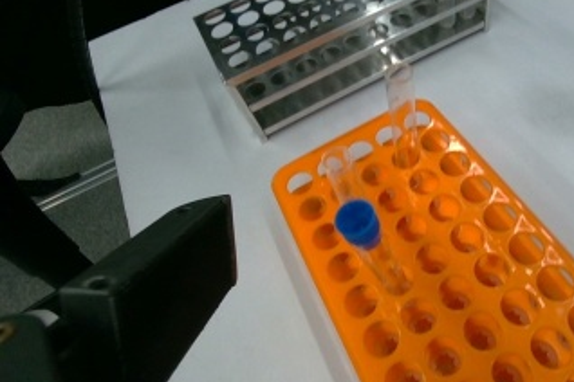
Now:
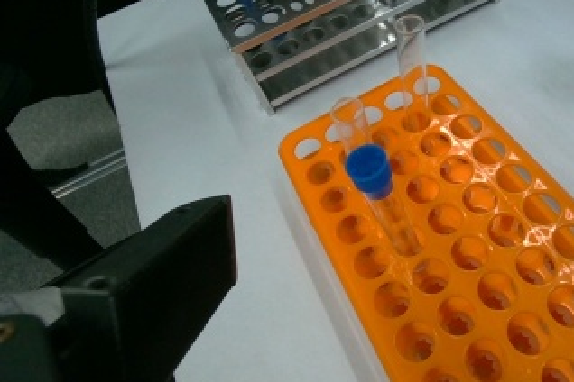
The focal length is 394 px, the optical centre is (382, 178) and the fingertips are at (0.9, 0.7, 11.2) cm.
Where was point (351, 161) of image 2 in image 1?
[341, 214]
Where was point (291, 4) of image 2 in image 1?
[285, 35]
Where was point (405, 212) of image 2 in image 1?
[394, 253]
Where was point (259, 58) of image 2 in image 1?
[252, 88]
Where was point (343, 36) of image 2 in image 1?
[338, 66]
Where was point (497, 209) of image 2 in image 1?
[483, 248]
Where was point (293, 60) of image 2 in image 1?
[287, 90]
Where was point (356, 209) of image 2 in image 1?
[346, 248]
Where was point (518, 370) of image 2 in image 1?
out of view
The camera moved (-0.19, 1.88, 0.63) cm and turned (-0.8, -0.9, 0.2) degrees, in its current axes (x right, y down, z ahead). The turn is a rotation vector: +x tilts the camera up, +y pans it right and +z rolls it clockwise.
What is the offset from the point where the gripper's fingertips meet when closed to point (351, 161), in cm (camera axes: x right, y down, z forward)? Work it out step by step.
Match in image 1: (341, 214)
Lens distortion: small
Without the rotation = (341, 214) rotated by (0.8, 0.9, -0.2) degrees = (347, 209)
Shift in y = 209 - 161 = 48 px
Pixels from centre = 209 - 178 = 31 px
Depth = (focal length × move down - pixels from centre × move ahead) / shift = (394 × 1.88 - 31 × 0.63) / 48 = (740.72 - 19.53) / 48 = 721.19 / 48 = 15.0 cm
Right of the camera = (x - centre x) × depth / focal length = (351 - 382) × 15.0 / 394 = -1.2 cm
Down from the camera = (y - centre y) × depth / focal length = (161 - 178) × 15.0 / 394 = -0.6 cm
From the fingertips = (right, down, depth) - fingertips = (-1.2, -0.6, 15.0) - (0.9, 0.7, 11.2) = (-2.1, -1.3, 3.8) cm
Between the fingers? no
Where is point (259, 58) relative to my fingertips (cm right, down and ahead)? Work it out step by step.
Match in image 1: (252, 88)
Lens distortion: small
Without the rotation = (252, 88) rotated by (0.8, 0.9, -0.2) degrees = (258, 83)
Shift in y = 83 - 58 = 25 px
Pixels from centre = 83 - 178 = -95 px
Depth = (focal length × move down - pixels from centre × move ahead) / shift = (394 × 1.88 - (-95) × 0.63) / 25 = (740.72 - (-59.85)) / 25 = 800.57 / 25 = 32.0 cm
Right of the camera = (x - centre x) × depth / focal length = (259 - 382) × 32.0 / 394 = -10.0 cm
Down from the camera = (y - centre y) × depth / focal length = (58 - 178) × 32.0 / 394 = -9.7 cm
From the fingertips = (right, down, depth) - fingertips = (-10.0, -9.7, 32.0) - (0.9, 0.7, 11.2) = (-10.9, -10.4, 20.8) cm
Between the fingers? no
